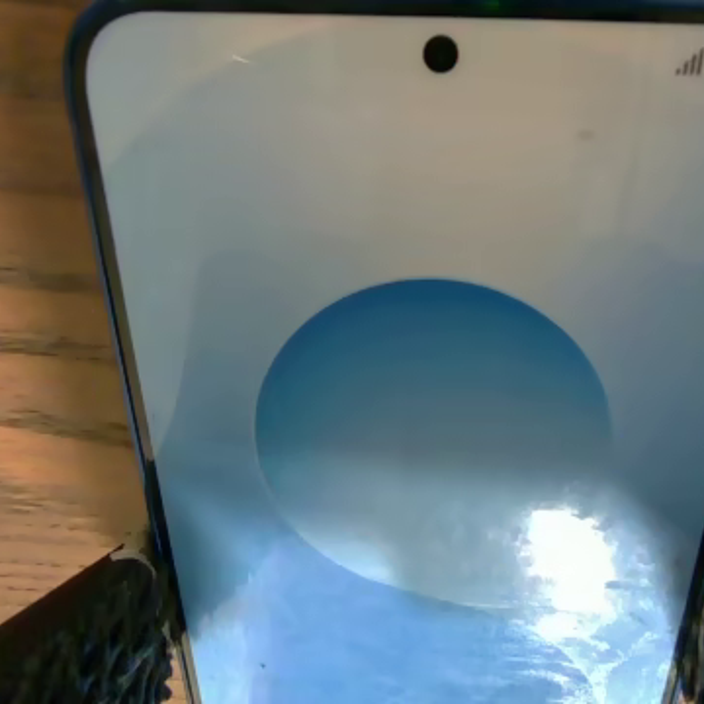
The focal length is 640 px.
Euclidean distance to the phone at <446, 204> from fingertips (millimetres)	57
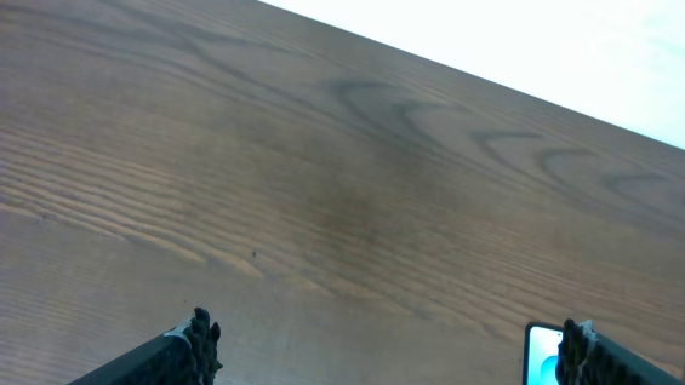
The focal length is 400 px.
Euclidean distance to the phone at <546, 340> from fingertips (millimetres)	402
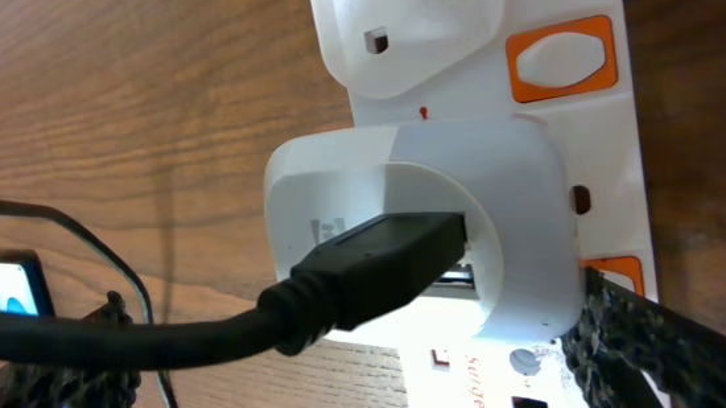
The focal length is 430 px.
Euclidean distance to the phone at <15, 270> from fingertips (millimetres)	307
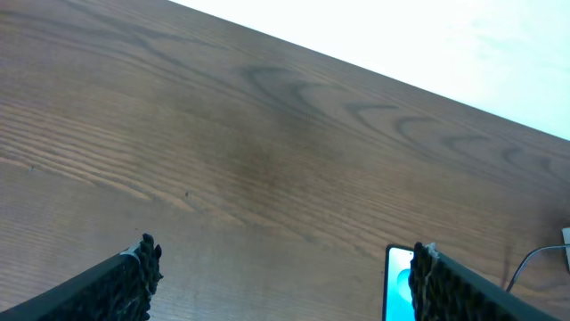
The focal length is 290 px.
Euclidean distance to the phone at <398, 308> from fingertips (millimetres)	397
